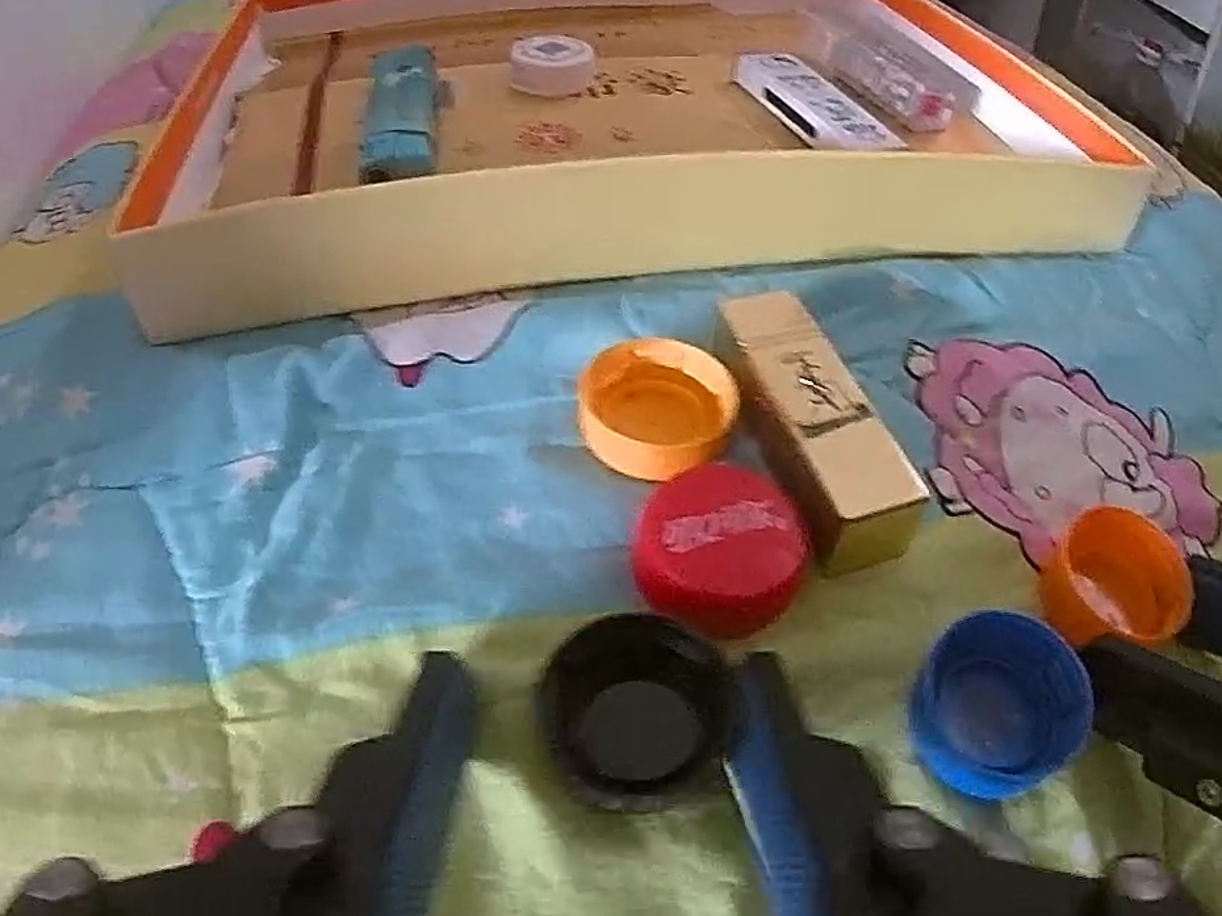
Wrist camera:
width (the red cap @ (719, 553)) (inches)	1
